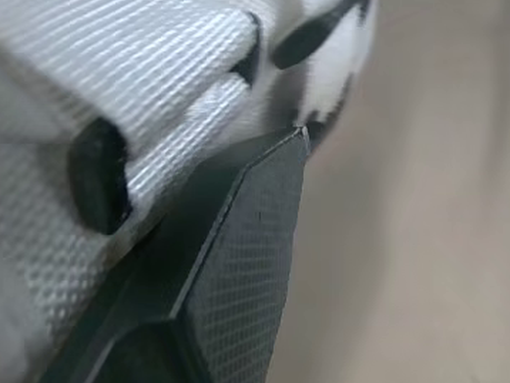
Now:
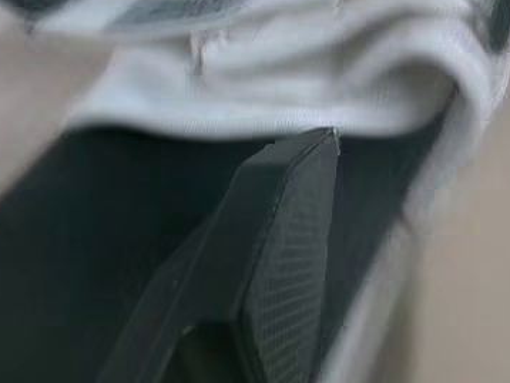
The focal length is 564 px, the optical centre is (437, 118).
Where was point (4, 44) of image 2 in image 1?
out of view
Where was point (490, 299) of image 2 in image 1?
out of view
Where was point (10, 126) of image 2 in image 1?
out of view
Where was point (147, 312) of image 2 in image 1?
on the gripper
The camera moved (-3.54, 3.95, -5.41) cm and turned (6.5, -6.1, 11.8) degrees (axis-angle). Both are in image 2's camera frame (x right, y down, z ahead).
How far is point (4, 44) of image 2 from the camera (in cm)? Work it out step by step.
In image 1: out of view, so can't triangulate
Estimated depth ≈ 17.6 cm
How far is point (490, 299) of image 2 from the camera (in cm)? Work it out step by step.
In image 1: out of view, so can't triangulate
Estimated depth ≈ 13.6 cm
